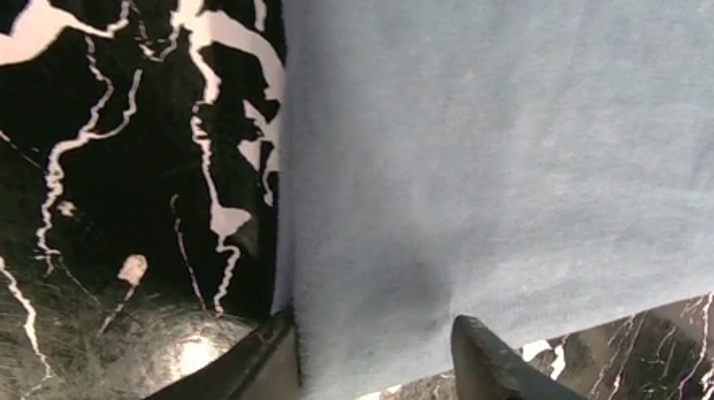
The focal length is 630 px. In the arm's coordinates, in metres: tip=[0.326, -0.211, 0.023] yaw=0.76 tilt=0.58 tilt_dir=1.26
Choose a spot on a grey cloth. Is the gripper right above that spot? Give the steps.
Grey cloth: at (592, 92)
Spot straight below the gripper: (372, 332)
Gap right in the image ~ 0.056 m
Gap up in the image ~ 0.050 m
Image right, in the arm's axes = (cos(yaw), sin(yaw)) = (cos(0.76), sin(0.76)) = (0.725, 0.689)
Image up, in the arm's axes = (-sin(yaw), cos(yaw)) = (-0.689, 0.725)
Move = gap right * image right + gap up * image up = 0.056 * (0.725, 0.689) + 0.050 * (-0.689, 0.725) = (0.006, 0.075) m
Goal = tip + move = (0.326, -0.211) + (0.006, 0.075) = (0.332, -0.136) m
Distance to move = sqrt(0.006**2 + 0.075**2) = 0.075 m
Lined up (within 0.02 m)? 0.075 >= 0.02, so no
